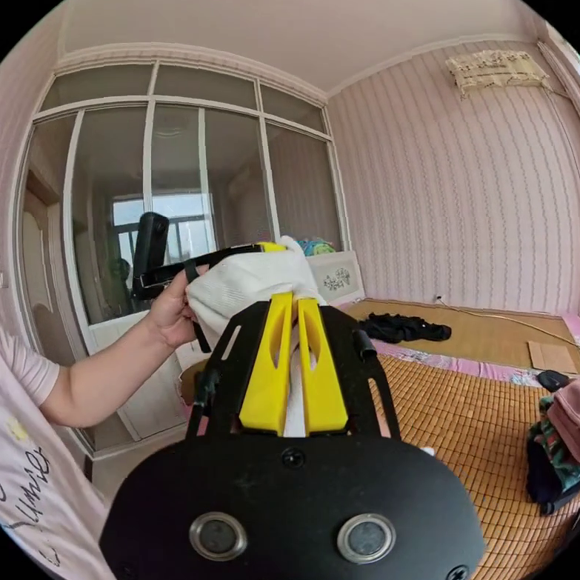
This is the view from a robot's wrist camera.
> Estimate the distance between the camera and pixel column 394, row 124. Report lengths in feet.
5.9 ft
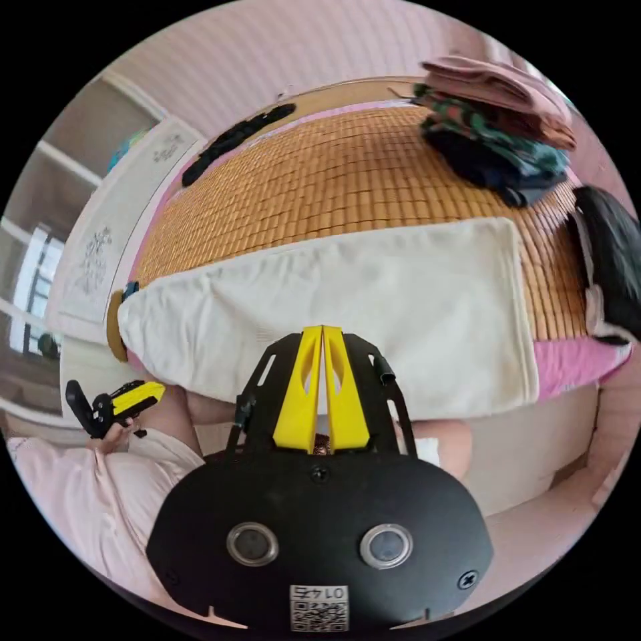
> Estimate the distance between the camera and pixel column 418, row 169. Report lengths in feet.
1.1 ft
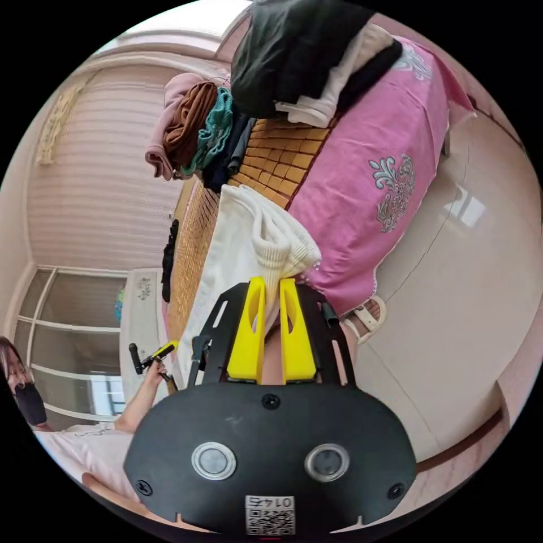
> Estimate the distance between the camera and pixel column 190, row 163. Report lengths in feet.
1.5 ft
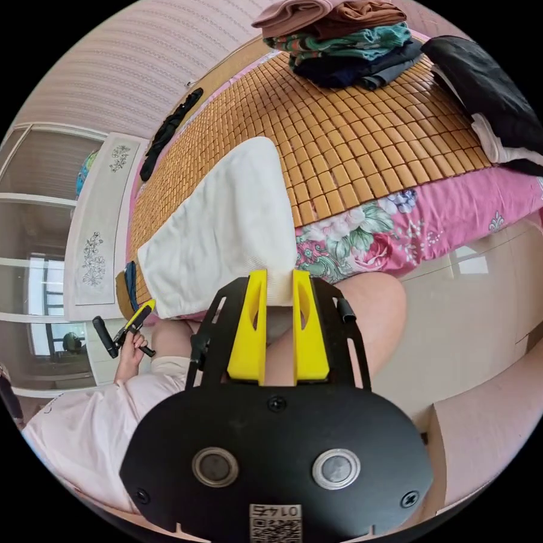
> Estimate the distance between the camera and pixel column 390, row 177. Report lengths in feet.
0.8 ft
